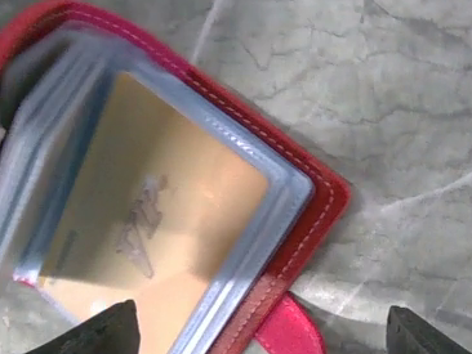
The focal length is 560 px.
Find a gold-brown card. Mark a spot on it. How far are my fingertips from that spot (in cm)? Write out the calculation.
Where the fingertips would meet: at (259, 317), depth ≈ 14.9 cm
Gold-brown card: at (167, 195), depth ≈ 16.5 cm
Ahead = object depth - fingertip depth = 16.5 - 14.9 = 1.6 cm
Right of the fingertips ≈ -2.8 cm
Down from the fingertips ≈ -3.4 cm
Total distance = √(ahead² + right² + down²) = √(1.6² + (-2.8)² + (-3.4)²) = 4.7 cm
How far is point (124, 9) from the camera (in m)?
0.160
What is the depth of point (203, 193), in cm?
16.2
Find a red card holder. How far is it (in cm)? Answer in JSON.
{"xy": [268, 319], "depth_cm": 17.7}
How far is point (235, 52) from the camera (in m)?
0.152
